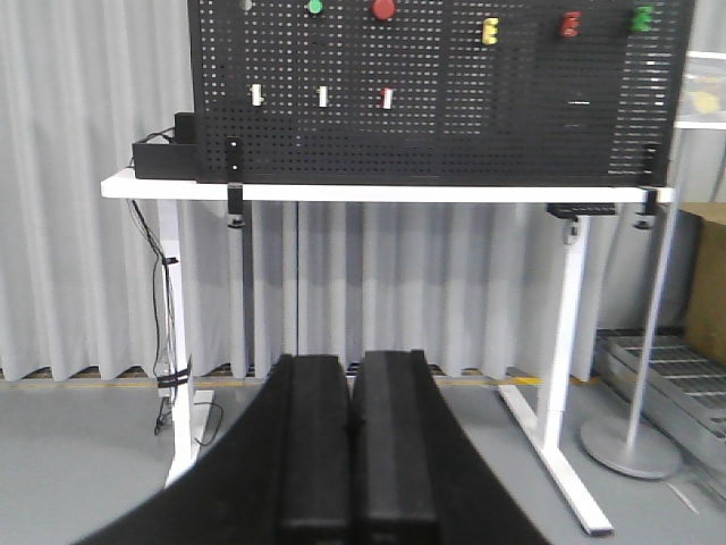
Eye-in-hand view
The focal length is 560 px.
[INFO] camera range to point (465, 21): 1.1 metres.
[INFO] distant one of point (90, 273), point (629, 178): Point (90, 273).
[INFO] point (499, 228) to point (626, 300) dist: 0.7 metres.
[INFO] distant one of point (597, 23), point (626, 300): Point (626, 300).
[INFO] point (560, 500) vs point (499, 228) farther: Point (499, 228).
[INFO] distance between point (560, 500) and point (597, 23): 1.2 metres.
